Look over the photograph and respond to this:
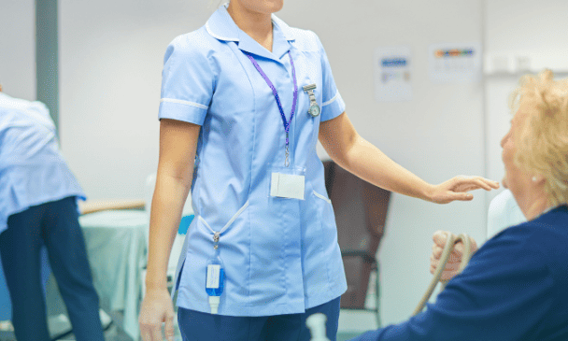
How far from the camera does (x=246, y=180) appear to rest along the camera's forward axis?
1438mm

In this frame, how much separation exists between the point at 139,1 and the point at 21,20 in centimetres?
86

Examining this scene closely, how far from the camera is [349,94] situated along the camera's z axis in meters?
4.94

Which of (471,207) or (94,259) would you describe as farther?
(471,207)

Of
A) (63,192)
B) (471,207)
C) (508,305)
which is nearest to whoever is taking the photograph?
(508,305)

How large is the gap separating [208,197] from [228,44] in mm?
303

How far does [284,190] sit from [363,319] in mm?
3646

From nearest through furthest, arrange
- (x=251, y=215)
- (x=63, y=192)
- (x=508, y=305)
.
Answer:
(x=508, y=305)
(x=251, y=215)
(x=63, y=192)

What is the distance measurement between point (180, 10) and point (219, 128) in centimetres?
399

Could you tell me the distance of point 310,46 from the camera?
63.8 inches

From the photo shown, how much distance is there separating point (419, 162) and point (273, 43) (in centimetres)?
336

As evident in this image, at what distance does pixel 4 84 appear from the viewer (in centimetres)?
549

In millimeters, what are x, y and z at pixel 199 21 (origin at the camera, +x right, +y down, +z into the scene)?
(-581, -1026, 5238)

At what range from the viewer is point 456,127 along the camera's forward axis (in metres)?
4.71

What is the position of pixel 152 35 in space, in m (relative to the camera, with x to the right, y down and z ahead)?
(-0.91, -0.94, 5.33)

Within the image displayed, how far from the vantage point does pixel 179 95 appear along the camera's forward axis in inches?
56.3

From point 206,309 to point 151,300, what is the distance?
0.10 metres

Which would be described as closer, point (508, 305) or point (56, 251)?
point (508, 305)

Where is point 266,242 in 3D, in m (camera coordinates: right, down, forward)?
(-0.03, 0.14, 1.45)

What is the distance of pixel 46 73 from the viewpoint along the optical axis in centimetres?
545

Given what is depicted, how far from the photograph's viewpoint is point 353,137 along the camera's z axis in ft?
5.69

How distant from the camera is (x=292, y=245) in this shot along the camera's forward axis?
1.48 m

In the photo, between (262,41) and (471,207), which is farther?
(471,207)
